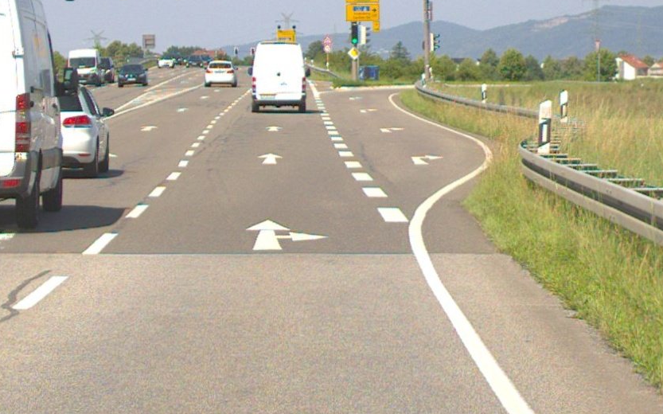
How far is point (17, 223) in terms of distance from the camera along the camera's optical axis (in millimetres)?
28847

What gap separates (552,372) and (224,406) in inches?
91.5

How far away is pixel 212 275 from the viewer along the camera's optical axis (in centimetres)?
2168

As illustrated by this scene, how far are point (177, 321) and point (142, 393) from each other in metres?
4.03

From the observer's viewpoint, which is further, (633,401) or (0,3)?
(0,3)

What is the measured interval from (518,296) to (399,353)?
4207 mm

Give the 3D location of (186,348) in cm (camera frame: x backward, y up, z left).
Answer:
(-1599, -82, 85)

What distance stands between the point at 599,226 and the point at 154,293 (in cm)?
544

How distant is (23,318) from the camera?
1764 centimetres

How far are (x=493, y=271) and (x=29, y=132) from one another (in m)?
5.92

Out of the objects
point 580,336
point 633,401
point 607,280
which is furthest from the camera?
point 607,280

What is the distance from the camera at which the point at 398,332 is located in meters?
17.1

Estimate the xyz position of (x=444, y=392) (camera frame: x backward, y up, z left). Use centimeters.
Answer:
(-1379, -93, -57)

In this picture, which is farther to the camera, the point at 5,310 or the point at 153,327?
the point at 5,310

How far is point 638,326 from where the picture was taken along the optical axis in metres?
16.9

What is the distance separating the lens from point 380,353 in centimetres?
1565

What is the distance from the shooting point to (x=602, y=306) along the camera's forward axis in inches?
712

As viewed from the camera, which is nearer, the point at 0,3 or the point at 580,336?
the point at 580,336

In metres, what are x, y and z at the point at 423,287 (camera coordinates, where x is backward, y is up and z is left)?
(-20.32, -0.60, -0.68)

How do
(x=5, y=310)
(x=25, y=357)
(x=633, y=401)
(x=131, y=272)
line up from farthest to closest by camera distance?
(x=131, y=272), (x=5, y=310), (x=25, y=357), (x=633, y=401)

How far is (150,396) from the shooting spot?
13.5 meters

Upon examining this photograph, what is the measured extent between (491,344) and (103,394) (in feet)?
10.8

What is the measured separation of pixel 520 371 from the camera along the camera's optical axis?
48.7 ft
